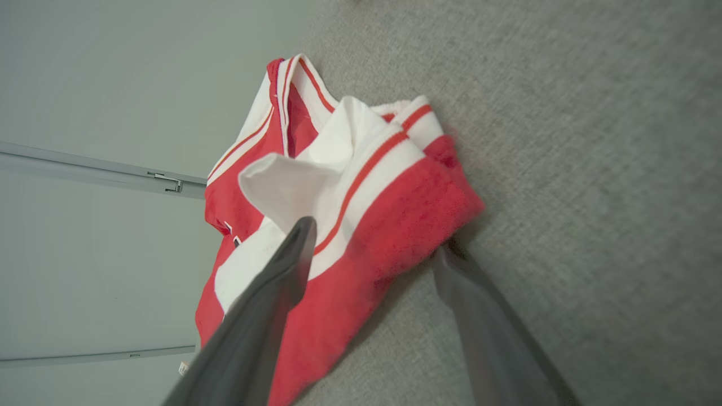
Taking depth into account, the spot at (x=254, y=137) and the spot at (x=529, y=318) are 23.7cm apart.
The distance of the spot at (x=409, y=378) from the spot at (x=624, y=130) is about 10.0cm.
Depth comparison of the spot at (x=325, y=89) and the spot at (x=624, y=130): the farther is the spot at (x=325, y=89).
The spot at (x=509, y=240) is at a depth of 8.0cm.
